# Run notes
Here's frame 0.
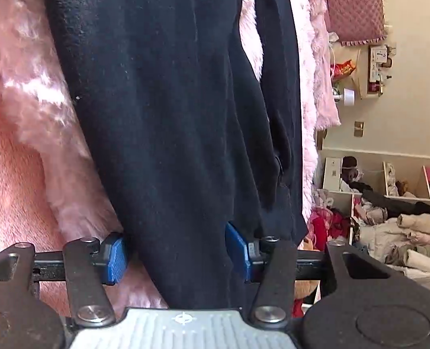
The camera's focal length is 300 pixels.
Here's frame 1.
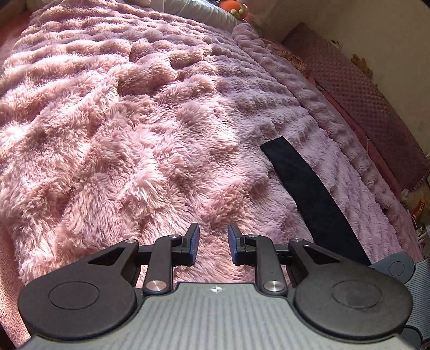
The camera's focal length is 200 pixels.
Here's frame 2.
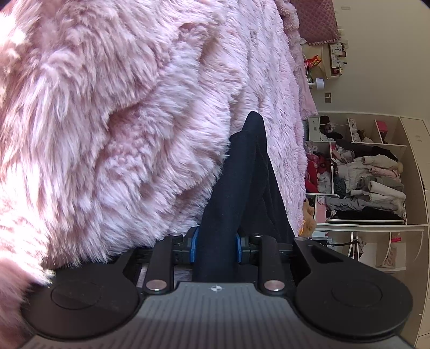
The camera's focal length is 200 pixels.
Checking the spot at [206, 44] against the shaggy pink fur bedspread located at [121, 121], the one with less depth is the shaggy pink fur bedspread located at [121, 121].
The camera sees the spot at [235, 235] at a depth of 11.3 centimeters.
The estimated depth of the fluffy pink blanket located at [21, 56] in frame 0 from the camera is 6.5 centimeters.
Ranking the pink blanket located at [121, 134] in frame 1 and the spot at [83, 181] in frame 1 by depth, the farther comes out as the pink blanket located at [121, 134] in frame 1.
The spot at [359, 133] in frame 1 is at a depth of 137.9 centimeters.
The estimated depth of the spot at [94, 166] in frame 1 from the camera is 18.4 centimeters.
